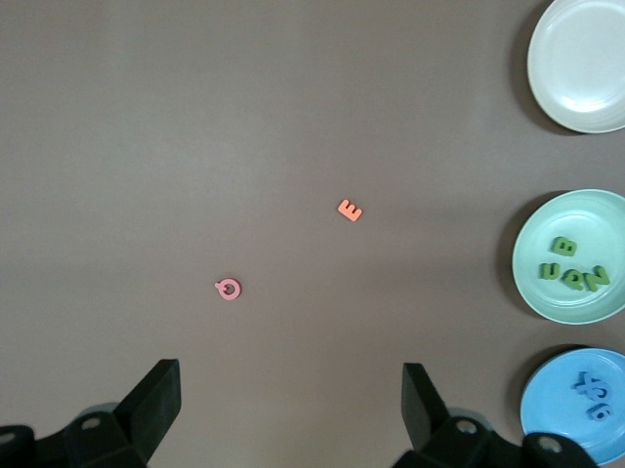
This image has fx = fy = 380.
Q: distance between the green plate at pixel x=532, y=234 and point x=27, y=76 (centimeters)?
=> Around 76.5 centimeters.
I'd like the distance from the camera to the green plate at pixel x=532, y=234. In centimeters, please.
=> Estimated at 55.2 centimeters.
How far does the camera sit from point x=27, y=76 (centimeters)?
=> Somewhere near 53.8 centimeters.
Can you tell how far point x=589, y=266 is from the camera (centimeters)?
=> It's about 55.8 centimeters away.
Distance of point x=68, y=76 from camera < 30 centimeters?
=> no
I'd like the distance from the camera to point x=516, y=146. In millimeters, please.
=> Its depth is about 540 millimeters.
